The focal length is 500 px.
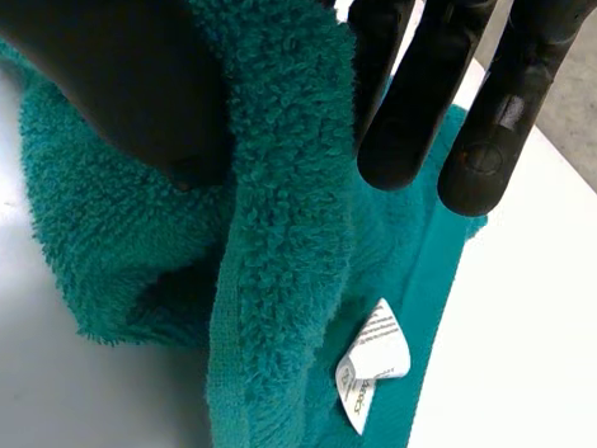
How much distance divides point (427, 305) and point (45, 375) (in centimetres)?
16.8

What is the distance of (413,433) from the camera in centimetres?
20.3

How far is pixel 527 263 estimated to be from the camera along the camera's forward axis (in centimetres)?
35.2

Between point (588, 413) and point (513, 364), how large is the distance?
61 mm

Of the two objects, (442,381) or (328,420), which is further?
(442,381)

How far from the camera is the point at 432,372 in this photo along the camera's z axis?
229 millimetres

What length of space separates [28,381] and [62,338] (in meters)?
0.015

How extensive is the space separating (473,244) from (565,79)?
0.384 m

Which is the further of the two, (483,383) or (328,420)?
(483,383)

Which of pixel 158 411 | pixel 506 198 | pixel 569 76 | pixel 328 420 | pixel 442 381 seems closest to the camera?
pixel 158 411

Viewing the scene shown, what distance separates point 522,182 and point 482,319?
22.6cm

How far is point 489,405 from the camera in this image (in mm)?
238

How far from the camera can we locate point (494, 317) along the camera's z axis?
0.935 feet

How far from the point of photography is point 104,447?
0.142 m

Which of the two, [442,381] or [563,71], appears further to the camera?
[563,71]

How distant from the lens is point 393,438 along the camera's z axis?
0.193 m

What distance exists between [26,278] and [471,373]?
19.8 centimetres

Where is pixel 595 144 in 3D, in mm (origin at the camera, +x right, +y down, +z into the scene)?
(357, -96, 583)

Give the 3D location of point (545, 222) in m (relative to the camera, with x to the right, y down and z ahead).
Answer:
(0.212, -0.001, 0.421)

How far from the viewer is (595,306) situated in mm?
377

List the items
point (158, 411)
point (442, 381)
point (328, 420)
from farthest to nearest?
point (442, 381), point (328, 420), point (158, 411)

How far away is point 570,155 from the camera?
0.601 meters

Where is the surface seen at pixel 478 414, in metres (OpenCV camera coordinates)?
(0.083, 0.087, 0.230)
